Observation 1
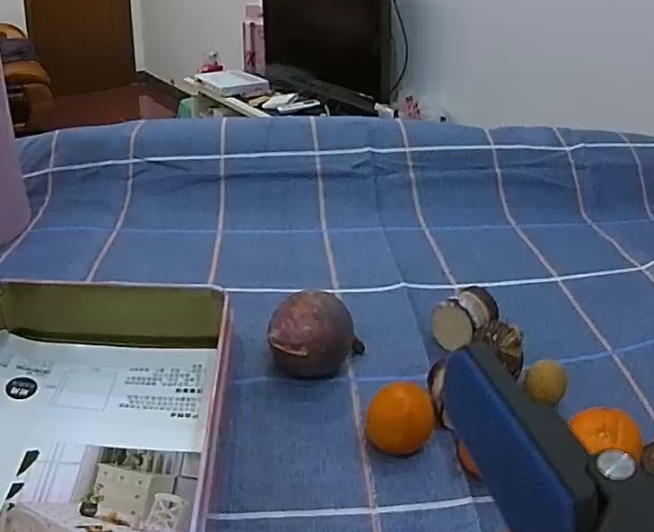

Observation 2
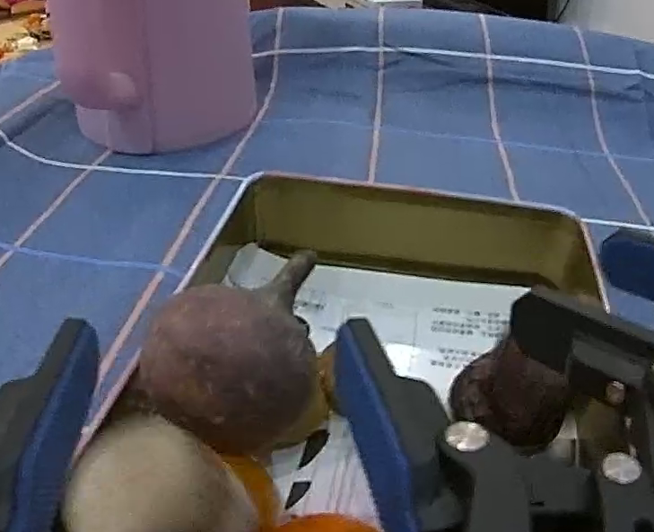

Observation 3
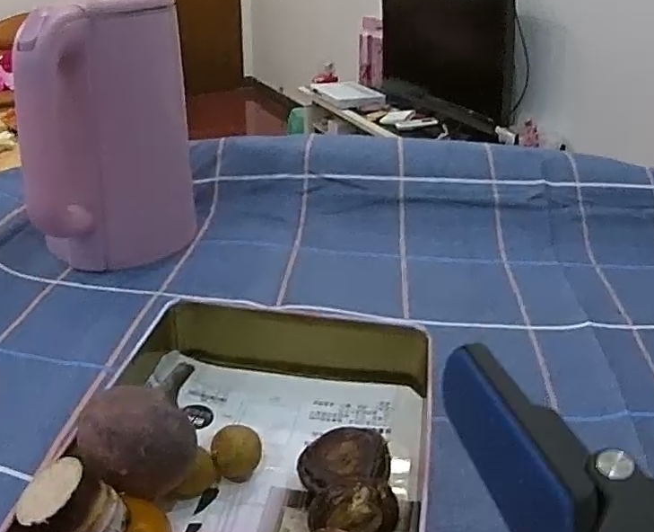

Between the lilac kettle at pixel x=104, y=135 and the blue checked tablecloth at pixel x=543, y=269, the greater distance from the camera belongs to the blue checked tablecloth.
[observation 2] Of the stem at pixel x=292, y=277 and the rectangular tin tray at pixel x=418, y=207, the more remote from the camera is the rectangular tin tray.
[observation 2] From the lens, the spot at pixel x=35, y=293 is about 0.230 m away.
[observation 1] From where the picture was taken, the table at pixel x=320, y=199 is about 0.497 m away.
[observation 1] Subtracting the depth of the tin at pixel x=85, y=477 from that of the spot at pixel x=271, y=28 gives 1.885 m.
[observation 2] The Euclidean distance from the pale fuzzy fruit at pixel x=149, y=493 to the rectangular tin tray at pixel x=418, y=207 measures 0.173 m.
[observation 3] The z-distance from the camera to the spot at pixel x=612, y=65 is 1.360 m.
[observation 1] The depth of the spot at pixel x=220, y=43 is 2.921 m.
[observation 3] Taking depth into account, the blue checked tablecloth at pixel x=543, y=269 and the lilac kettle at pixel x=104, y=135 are 0.369 m apart.
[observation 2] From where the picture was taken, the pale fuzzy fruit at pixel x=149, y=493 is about 0.097 m away.
